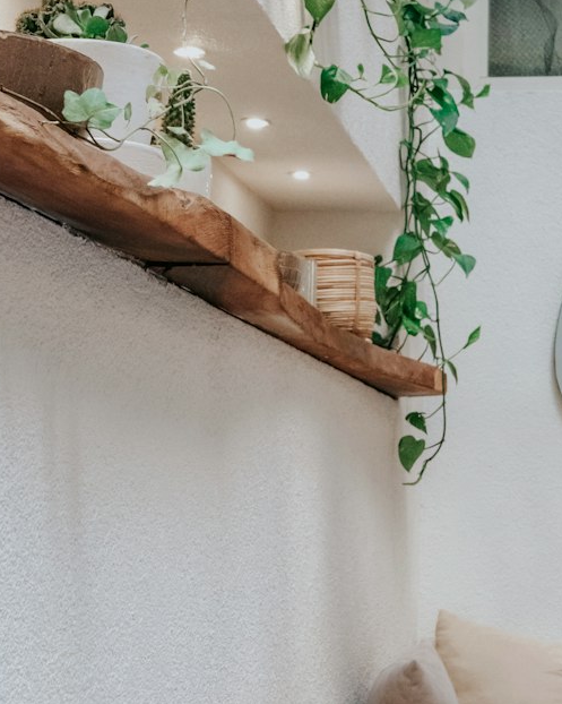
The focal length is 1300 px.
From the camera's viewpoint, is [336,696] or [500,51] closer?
[336,696]

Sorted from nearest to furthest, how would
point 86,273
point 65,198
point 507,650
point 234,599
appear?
point 65,198 → point 86,273 → point 234,599 → point 507,650

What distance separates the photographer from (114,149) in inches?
55.5

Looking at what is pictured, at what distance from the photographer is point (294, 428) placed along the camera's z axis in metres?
2.47

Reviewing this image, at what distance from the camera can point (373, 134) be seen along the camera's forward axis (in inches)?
116

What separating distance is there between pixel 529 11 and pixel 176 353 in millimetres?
2520

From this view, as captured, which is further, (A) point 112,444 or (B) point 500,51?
(B) point 500,51

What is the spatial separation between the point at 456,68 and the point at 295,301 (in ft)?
7.11

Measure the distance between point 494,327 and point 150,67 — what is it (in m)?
2.37

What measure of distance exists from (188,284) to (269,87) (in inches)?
22.8

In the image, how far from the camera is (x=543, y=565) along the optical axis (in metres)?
3.69

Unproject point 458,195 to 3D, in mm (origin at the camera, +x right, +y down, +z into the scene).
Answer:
(426, -373, 3140)

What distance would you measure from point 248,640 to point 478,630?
64.0 inches

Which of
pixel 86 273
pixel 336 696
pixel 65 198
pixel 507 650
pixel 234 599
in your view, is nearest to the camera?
pixel 65 198

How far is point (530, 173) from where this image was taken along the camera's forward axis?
3.83m

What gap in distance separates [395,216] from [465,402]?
660 millimetres

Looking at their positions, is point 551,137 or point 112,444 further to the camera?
point 551,137

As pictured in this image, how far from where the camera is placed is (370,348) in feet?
8.46

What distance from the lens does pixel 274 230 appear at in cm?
339

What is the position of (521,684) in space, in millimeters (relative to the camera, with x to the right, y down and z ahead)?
(643, 888, 3389)

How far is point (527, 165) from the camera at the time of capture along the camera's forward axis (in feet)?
12.6

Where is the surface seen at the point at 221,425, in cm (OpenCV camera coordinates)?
(-9, 11, 201)

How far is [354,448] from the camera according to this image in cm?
301
